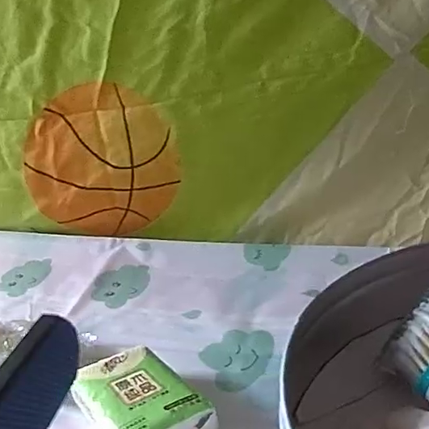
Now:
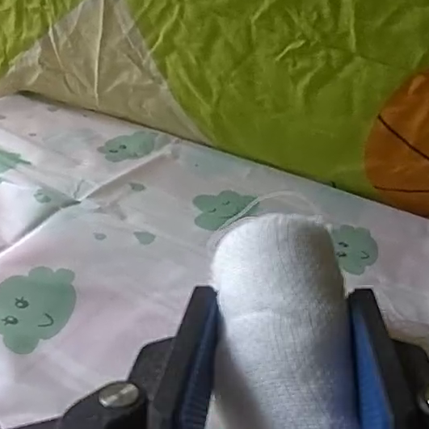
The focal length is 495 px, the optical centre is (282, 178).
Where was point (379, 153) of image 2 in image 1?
[41, 192]
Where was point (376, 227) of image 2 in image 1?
[58, 256]
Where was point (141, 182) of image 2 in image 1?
out of view
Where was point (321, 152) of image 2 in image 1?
[7, 206]
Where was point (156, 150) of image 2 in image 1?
out of view
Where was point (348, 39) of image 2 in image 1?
out of view
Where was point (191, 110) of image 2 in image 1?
out of view
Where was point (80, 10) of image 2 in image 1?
out of view
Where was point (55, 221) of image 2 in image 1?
out of view
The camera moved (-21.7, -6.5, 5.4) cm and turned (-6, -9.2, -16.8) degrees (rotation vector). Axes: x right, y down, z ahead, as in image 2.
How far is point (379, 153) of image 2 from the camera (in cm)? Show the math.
Match in image 1: (41, 192)
Lens distortion: too large to triangulate
Depth ≈ 38.5 cm
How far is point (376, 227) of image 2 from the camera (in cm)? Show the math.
Match in image 1: (58, 256)
Lens distortion: too large to triangulate
Depth ≈ 39.1 cm
